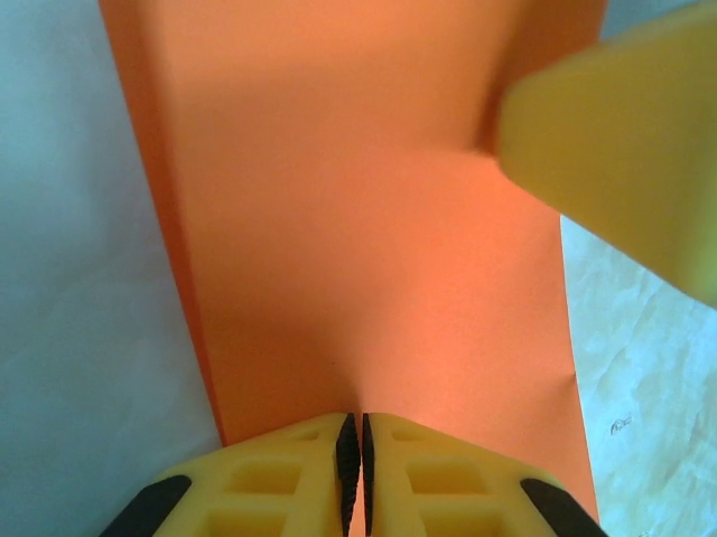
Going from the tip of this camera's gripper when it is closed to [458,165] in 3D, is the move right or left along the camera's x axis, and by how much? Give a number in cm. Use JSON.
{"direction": "right", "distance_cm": 2.3}

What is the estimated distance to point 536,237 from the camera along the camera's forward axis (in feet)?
0.378

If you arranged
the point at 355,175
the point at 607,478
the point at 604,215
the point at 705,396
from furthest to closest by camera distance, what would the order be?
the point at 705,396 → the point at 607,478 → the point at 355,175 → the point at 604,215

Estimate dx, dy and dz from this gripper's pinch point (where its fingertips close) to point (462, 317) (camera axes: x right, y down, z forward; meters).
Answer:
(0.026, -0.024, 0.012)

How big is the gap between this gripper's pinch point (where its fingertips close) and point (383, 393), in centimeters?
1.0

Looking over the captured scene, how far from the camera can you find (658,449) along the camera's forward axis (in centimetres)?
18.3

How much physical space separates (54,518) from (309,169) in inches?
2.68

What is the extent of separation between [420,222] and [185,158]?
4.9cm

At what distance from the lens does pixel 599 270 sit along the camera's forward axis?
13.5 centimetres

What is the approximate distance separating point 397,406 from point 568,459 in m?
0.082

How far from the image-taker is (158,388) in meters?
0.071

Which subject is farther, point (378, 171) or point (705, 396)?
point (705, 396)

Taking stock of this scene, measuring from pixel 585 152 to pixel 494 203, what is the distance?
0.042 meters

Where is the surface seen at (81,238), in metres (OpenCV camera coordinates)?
(-0.038, -0.005, 0.062)

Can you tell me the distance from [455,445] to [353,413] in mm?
22

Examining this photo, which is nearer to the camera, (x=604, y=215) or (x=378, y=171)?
(x=604, y=215)

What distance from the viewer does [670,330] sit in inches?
6.68

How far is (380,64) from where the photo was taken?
0.082m

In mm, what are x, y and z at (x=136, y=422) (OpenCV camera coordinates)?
(-35, 24, 70)

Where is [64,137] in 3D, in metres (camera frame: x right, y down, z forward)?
(-0.039, -0.018, 0.059)

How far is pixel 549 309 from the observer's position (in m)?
0.124

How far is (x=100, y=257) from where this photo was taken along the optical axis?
0.209 ft

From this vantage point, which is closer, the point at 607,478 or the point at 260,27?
the point at 260,27

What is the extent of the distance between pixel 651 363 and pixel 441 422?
0.109 metres

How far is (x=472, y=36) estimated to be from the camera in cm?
9.1

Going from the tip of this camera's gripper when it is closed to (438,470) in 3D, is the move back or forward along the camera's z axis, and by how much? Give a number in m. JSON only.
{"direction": "back", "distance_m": 0.023}

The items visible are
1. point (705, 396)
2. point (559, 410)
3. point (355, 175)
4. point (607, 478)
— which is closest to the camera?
point (355, 175)
